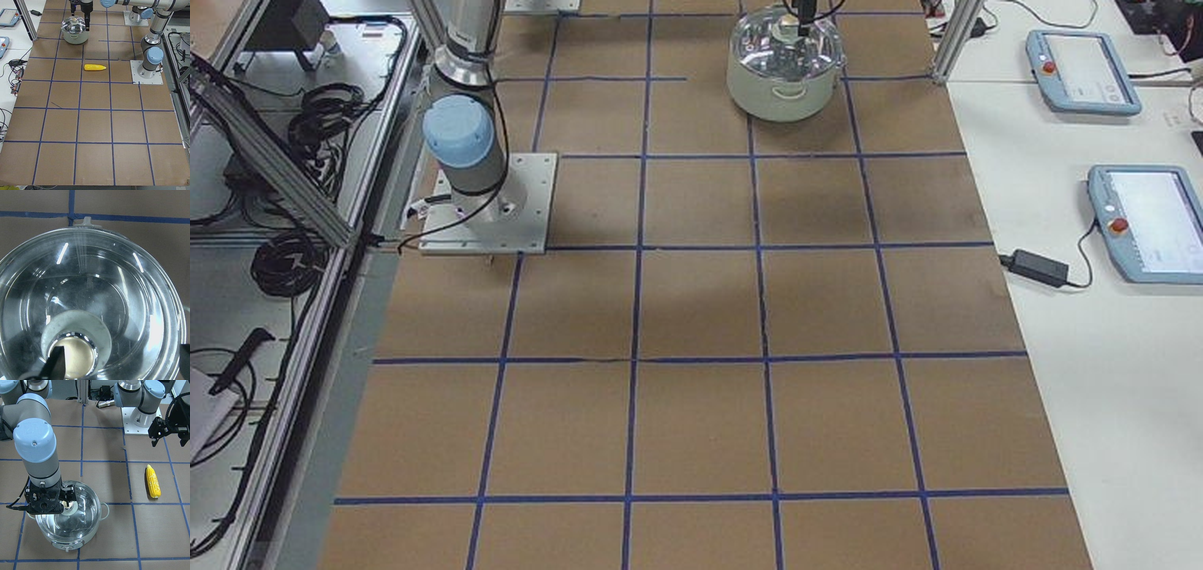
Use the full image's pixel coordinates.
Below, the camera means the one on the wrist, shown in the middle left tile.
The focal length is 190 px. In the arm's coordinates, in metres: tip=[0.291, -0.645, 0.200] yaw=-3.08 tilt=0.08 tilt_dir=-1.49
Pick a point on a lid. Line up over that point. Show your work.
Lid: pixel (109, 283)
Where the gripper would land: (114, 313)
Offset right in the image: about -0.007 m
Offset up in the image: about 0.050 m
Image right, in the arm's axes = (cos(yaw), sin(yaw)) = (cos(-3.08), sin(-3.08)) = (-0.998, -0.062)
Image up, in the arm's axes = (-sin(yaw), cos(yaw)) = (0.062, -0.998)
Move = offset right * image right + offset up * image up = -0.007 * (-0.998, -0.062) + 0.050 * (0.062, -0.998) = (0.010, -0.049) m
Goal = tip + move = (0.291, -0.645) + (0.010, -0.049) = (0.301, -0.694) m
Distance to move = sqrt(0.010^2 + (-0.049)^2) = 0.050 m
Lined up before the move (within 0.02 m)? 0.050 >= 0.02, so no
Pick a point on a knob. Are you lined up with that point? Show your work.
Knob: pixel (74, 357)
Where the gripper would land: (114, 313)
Offset right in the image: about -0.039 m
Offset up in the image: about -0.007 m
Image right, in the arm's axes = (cos(yaw), sin(yaw)) = (cos(-3.08), sin(-3.08)) = (-0.998, -0.062)
Image up, in the arm's axes = (-sin(yaw), cos(yaw)) = (0.062, -0.998)
Move = offset right * image right + offset up * image up = -0.039 * (-0.998, -0.062) + (-0.007) * (0.062, -0.998) = (0.038, 0.009) m
Goal = tip + move = (0.291, -0.645) + (0.038, 0.009) = (0.329, -0.636) m
Distance to move = sqrt(0.038^2 + 0.009^2) = 0.039 m
Lined up (within 0.02 m)? 0.039 >= 0.02, so no
